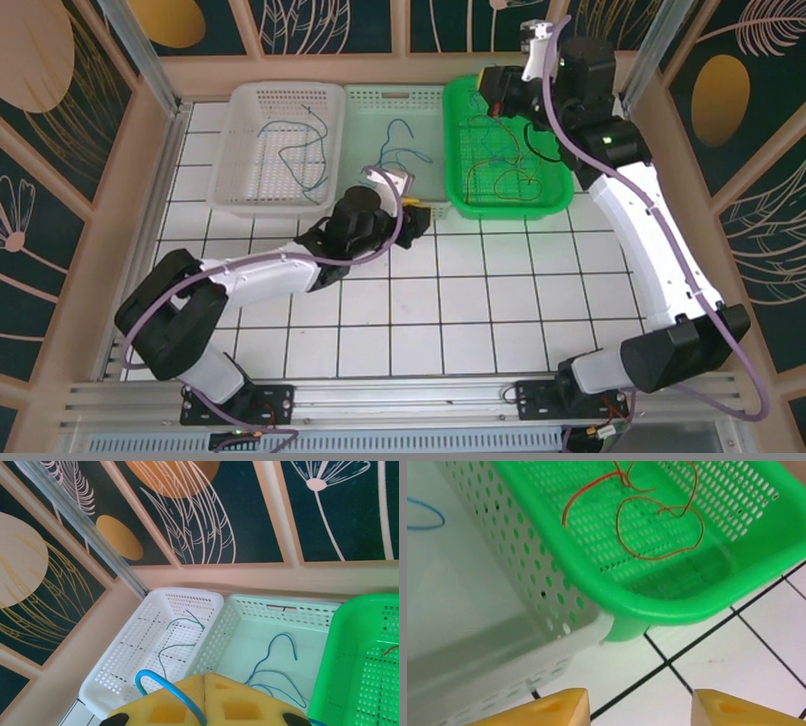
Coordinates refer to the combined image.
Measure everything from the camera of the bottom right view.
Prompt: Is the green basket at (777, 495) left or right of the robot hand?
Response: right

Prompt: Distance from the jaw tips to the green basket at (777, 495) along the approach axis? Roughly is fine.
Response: 11 inches

